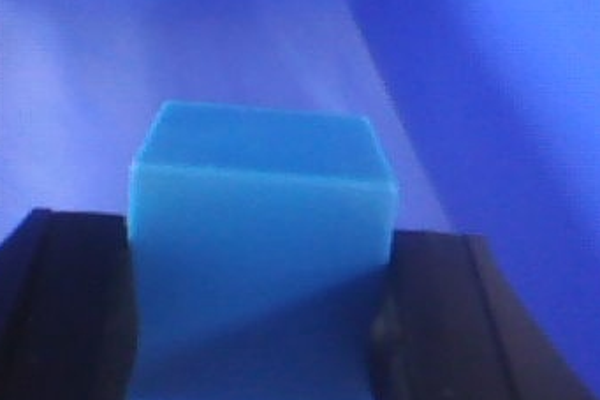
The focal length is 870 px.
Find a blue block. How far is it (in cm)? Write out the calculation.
Location: (263, 208)
Opposite edges: (132, 249), (379, 269)
Span in the image = √((379 - 132)² + (269 - 249)²) = 248 px
Actual span ≈ 3.1 cm
Distance from the camera = focal length · actual span / span in the image = 870 · 3.1 / 248 = 10.9 cm
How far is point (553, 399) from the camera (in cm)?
7.8
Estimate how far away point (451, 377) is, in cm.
8.2
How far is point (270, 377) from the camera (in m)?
0.115
